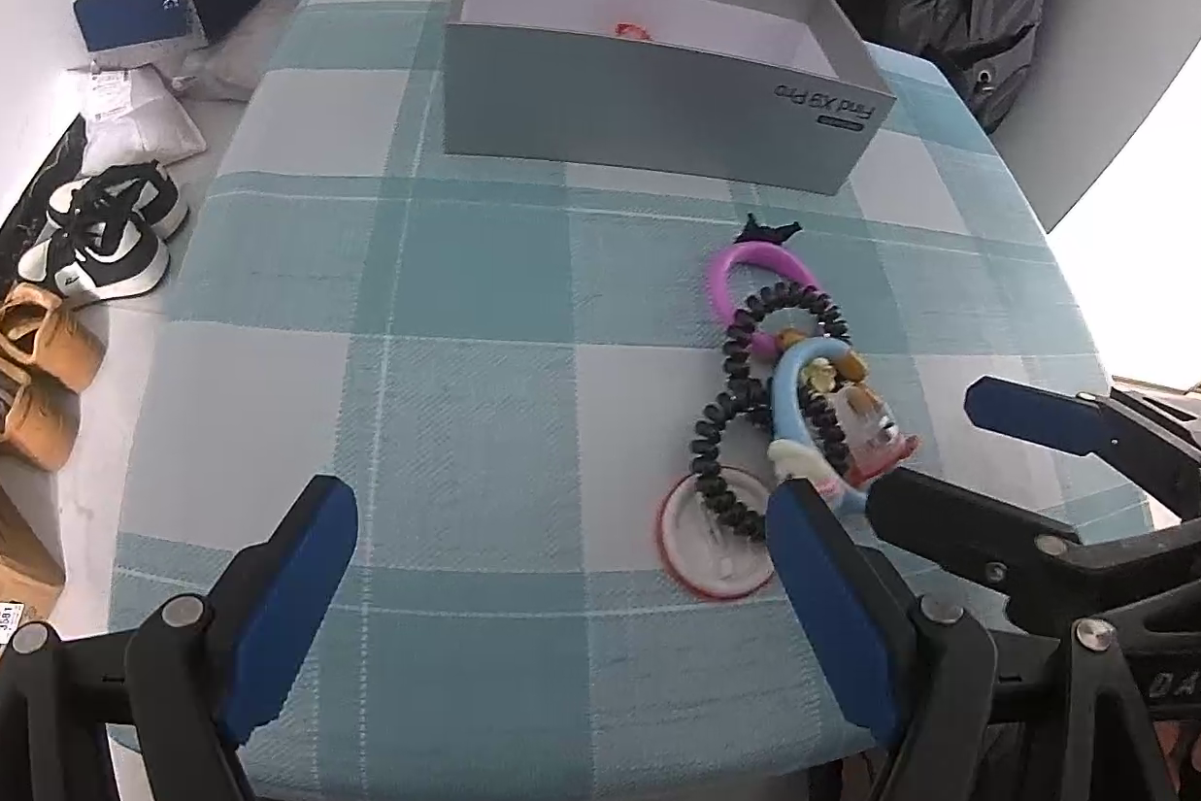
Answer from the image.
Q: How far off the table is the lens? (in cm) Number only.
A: 17.0
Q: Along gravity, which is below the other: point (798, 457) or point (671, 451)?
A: point (671, 451)
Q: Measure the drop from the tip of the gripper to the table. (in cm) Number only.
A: 4.1
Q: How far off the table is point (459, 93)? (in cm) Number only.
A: 3.2
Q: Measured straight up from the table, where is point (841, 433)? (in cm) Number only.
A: 1.9
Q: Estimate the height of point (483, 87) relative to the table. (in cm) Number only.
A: 3.5
